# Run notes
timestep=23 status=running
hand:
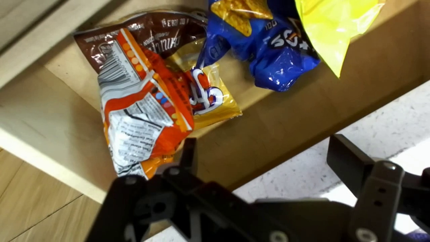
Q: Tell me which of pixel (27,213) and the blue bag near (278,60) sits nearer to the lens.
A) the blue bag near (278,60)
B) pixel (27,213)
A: A) the blue bag near (278,60)
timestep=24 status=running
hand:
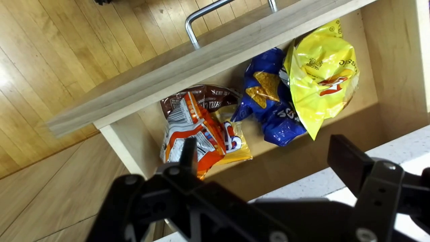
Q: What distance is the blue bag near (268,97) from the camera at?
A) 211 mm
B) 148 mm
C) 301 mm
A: C) 301 mm
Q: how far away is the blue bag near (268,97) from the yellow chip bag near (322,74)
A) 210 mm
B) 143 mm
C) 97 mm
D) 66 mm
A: D) 66 mm
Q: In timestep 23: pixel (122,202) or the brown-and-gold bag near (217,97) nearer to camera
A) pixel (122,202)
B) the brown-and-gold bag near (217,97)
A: A) pixel (122,202)
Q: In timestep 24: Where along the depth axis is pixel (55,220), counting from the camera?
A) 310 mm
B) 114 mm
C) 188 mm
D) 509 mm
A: D) 509 mm
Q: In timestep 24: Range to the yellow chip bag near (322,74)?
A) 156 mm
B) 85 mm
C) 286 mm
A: C) 286 mm
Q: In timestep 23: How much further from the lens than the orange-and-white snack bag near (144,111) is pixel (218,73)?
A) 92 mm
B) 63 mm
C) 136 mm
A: B) 63 mm
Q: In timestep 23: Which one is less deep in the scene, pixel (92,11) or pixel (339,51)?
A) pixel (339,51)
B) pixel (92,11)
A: B) pixel (92,11)
